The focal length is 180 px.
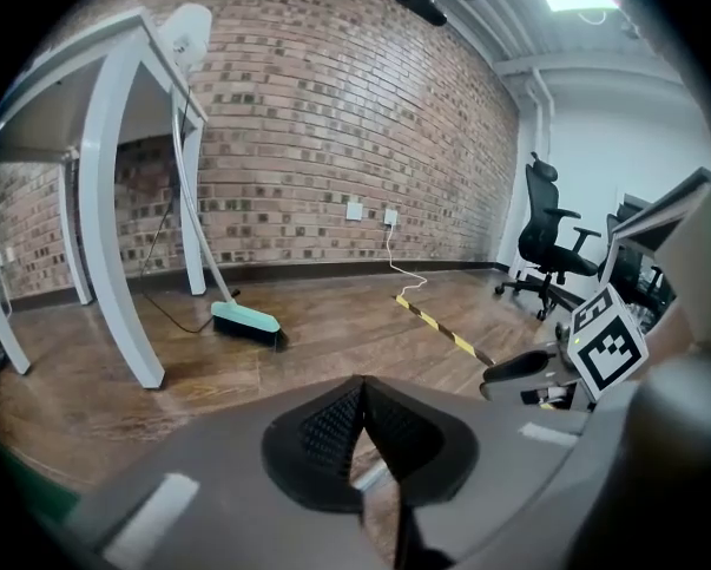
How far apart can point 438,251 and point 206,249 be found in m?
1.50

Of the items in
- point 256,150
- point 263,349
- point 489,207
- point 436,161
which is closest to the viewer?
point 263,349

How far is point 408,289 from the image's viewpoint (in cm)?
100.1

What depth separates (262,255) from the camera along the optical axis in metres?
0.82

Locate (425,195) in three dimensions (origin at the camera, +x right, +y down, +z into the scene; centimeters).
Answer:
(48.3, -63.2, 111.9)

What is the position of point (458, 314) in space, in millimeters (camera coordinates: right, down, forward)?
(494, 142, 776)

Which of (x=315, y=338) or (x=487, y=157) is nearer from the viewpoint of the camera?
(x=315, y=338)

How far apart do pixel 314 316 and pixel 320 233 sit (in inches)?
18.66

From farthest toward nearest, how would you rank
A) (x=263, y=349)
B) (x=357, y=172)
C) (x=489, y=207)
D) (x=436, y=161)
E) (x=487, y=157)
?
(x=489, y=207) > (x=487, y=157) > (x=436, y=161) > (x=357, y=172) > (x=263, y=349)

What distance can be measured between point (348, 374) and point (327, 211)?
0.77 m

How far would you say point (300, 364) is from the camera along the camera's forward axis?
42.9 centimetres

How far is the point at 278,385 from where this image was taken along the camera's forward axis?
0.36 meters

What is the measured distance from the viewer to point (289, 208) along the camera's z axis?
79.0 centimetres

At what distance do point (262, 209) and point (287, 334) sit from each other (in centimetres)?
58.5

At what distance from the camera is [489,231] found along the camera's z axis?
1727mm

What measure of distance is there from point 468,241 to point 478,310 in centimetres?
105.5

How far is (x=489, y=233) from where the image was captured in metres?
1.74

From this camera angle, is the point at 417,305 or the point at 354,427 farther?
the point at 417,305

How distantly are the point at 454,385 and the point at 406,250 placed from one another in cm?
98.6

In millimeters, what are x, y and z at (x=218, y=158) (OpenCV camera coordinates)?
(-585, -539, 558)

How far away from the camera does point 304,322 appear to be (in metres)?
0.60

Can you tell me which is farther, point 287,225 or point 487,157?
point 487,157

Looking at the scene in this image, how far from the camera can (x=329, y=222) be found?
91.0 cm
